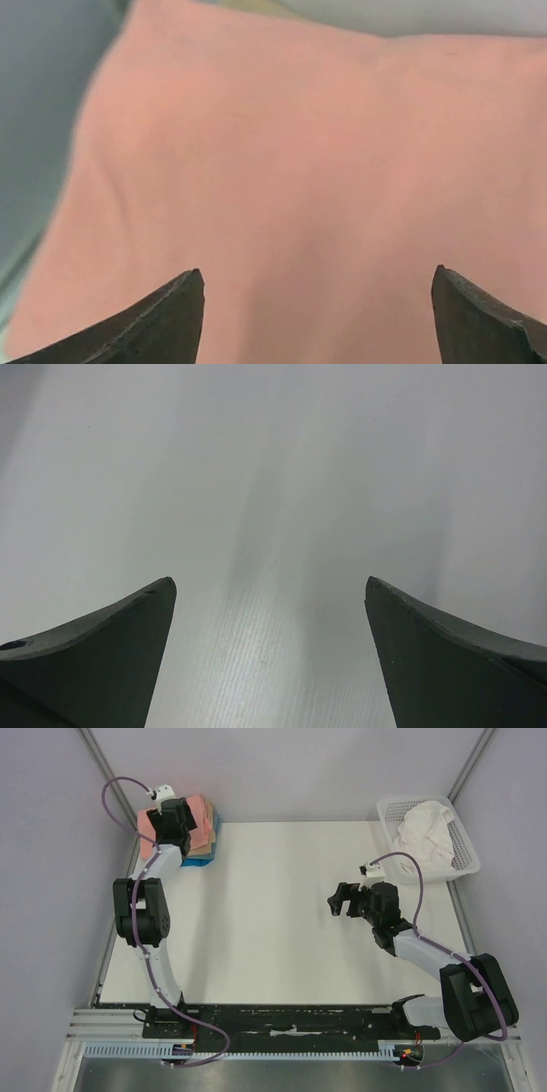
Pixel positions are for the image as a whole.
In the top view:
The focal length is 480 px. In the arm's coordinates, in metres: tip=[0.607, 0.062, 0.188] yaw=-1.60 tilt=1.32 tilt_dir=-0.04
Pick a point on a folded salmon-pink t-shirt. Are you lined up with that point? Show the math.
Folded salmon-pink t-shirt: pixel (325, 166)
Going straight down, the gripper lands at: (312, 337)
Error right in the picture: about 0.005 m
Error up in the picture: about 0.090 m
Picture right, in the arm's axes = (cos(yaw), sin(yaw)) = (cos(-1.60), sin(-1.60)) = (-0.029, -1.000)
Picture up, in the arm's axes = (-sin(yaw), cos(yaw)) = (1.000, -0.029)
Move = error right * picture right + error up * picture up = 0.005 * (-0.029, -1.000) + 0.090 * (1.000, -0.029) = (0.090, -0.008) m
Goal = tip + move = (0.607, 0.062) + (0.090, -0.008) = (0.697, 0.054) m
Length of the move = sqrt(0.090^2 + (-0.008)^2) = 0.090 m
Lined up (within 0.02 m)? 0.090 >= 0.02, so no
